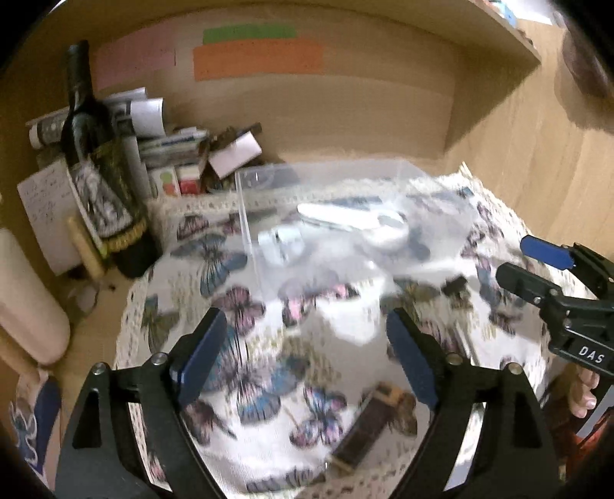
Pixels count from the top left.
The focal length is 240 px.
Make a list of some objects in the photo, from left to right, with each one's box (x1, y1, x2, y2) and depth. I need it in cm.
orange sticky note: [193, 38, 324, 81], 26.3 cm
clear plastic box: [236, 159, 477, 299], 31.1 cm
small black object: [441, 275, 467, 297], 23.6 cm

